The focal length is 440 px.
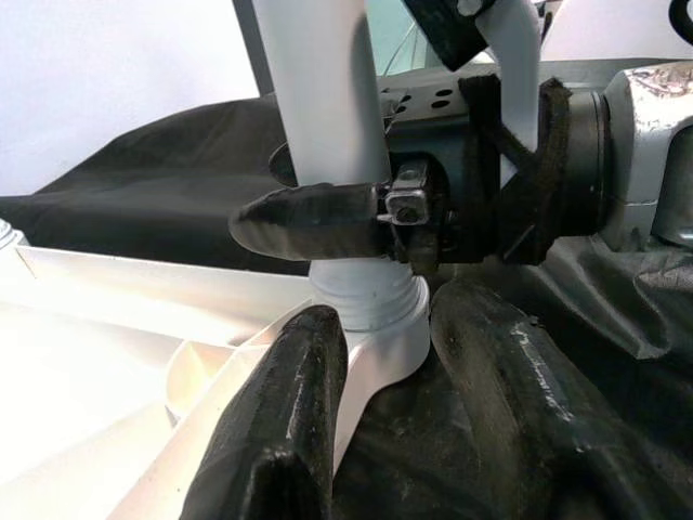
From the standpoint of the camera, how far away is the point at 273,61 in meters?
0.145

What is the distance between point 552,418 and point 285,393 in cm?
3.7

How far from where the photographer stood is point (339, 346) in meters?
0.091

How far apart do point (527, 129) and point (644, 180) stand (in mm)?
37

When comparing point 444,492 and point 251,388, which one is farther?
point 444,492

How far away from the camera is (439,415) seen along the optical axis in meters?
0.187

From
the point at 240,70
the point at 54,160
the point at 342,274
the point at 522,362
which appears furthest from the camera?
the point at 240,70

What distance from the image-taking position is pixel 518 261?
0.131 metres

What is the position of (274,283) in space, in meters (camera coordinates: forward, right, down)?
(0.216, -0.038, 0.011)

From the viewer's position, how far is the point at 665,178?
12.0 cm

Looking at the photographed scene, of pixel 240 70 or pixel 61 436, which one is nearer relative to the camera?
pixel 61 436

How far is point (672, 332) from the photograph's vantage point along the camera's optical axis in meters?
0.194

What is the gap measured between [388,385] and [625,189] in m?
0.128

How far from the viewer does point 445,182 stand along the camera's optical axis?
0.128 metres

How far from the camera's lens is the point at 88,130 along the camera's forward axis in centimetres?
54.8

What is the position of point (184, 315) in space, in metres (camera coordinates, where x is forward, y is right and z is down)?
(0.234, -0.089, 0.029)

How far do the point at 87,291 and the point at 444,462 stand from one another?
228 millimetres

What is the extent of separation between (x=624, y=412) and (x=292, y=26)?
7.26 inches

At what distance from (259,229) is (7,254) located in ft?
0.832

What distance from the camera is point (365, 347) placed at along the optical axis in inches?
7.09

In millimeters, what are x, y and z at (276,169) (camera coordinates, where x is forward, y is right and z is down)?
(181, -31, -37)

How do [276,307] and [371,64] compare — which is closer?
[371,64]

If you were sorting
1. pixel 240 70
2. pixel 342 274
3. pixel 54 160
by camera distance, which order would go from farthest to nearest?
pixel 240 70 > pixel 54 160 > pixel 342 274
